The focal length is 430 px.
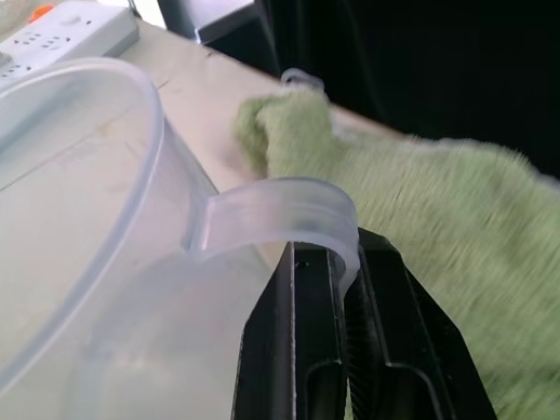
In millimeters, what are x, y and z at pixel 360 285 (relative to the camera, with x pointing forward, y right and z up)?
(70, 13, -12)

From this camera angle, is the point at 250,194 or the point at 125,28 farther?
the point at 125,28

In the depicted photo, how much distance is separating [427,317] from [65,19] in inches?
15.99

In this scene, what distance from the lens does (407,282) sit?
69 millimetres

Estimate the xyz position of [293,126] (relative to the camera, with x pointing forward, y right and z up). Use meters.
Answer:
(0.166, 0.005, 0.032)

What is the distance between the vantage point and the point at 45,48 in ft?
1.122

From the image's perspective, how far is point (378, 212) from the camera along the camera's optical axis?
0.434ft

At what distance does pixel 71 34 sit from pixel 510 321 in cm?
37.4

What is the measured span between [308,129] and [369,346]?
4.59 inches

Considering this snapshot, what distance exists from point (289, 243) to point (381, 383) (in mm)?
27

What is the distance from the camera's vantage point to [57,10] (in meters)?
0.380

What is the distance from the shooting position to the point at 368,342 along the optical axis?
0.064 m

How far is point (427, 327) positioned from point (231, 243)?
0.036 meters

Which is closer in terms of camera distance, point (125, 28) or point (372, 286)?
point (372, 286)

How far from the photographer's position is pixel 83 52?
0.340 m

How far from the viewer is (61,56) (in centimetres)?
32.8

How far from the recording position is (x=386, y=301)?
0.066 metres

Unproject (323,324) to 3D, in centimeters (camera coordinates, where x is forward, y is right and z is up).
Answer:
(6.2, 0.6, -1.7)

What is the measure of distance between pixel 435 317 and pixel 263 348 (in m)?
0.027

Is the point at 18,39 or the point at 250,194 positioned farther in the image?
the point at 18,39

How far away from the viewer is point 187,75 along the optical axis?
325mm
